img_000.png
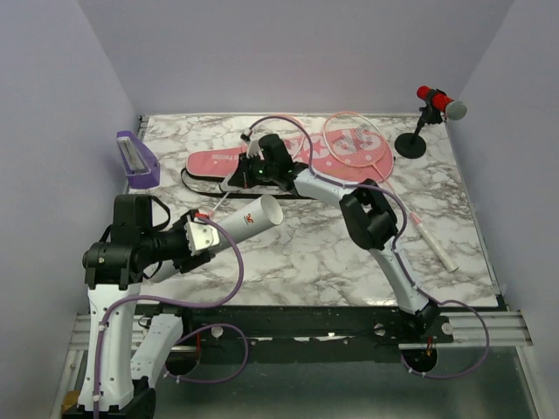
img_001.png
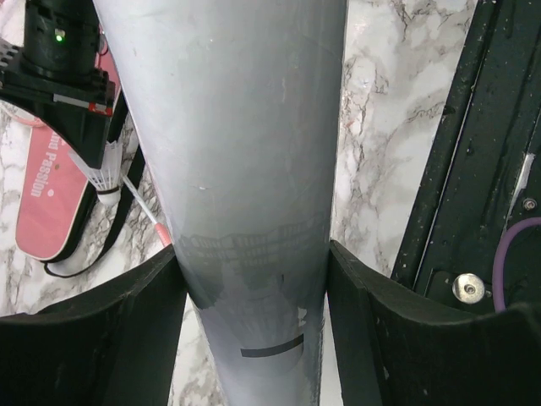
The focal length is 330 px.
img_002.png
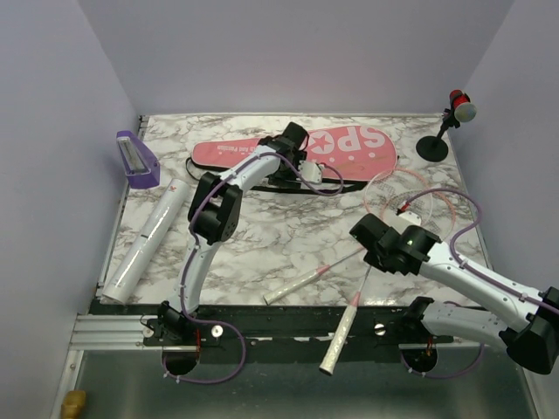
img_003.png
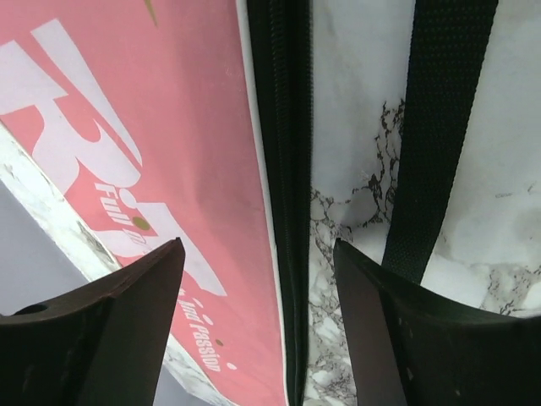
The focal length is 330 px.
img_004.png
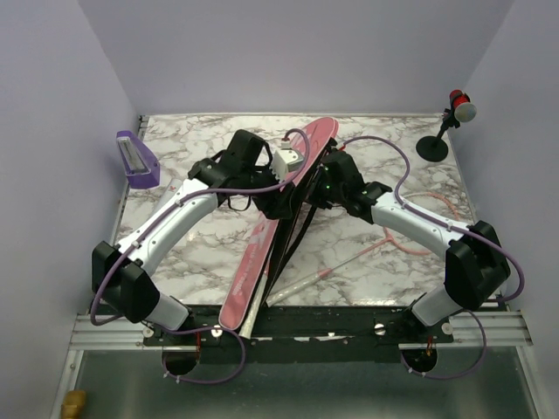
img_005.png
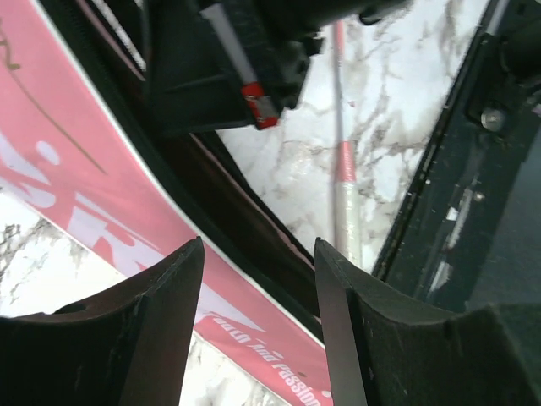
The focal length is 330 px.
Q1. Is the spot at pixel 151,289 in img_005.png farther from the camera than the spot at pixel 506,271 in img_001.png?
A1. no

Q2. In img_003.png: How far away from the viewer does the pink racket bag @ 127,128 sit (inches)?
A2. around 6in

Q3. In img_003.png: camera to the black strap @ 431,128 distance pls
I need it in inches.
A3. around 4in

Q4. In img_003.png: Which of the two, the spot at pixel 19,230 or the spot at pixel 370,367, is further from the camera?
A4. the spot at pixel 19,230

